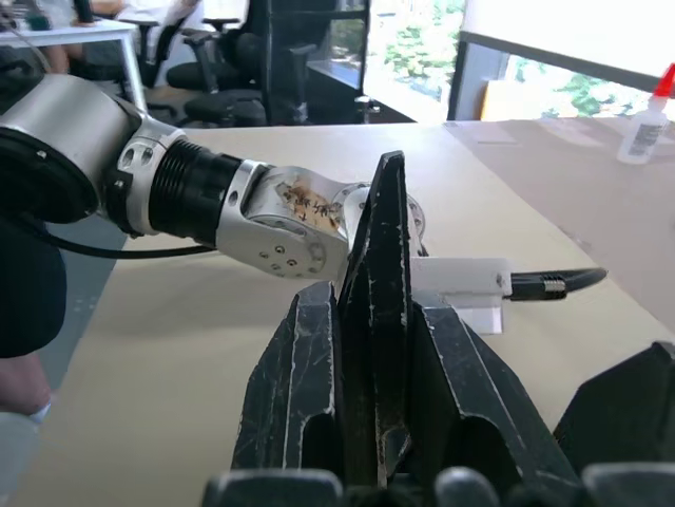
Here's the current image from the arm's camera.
Who's farther from the camera here, the surface at (230, 177) or the surface at (405, 286)?
Answer: The surface at (230, 177), by depth.
Who's farther from the camera here, the surface at (199, 279) or the surface at (451, 311)?
Answer: The surface at (199, 279), by depth.
Who's farther from the camera here, the surface at (420, 360) or the surface at (591, 120)?
Answer: The surface at (591, 120), by depth.
Find the distance between the surface at (53, 80) and the camera. Use centimeters.
Answer: 22.8 cm or so.
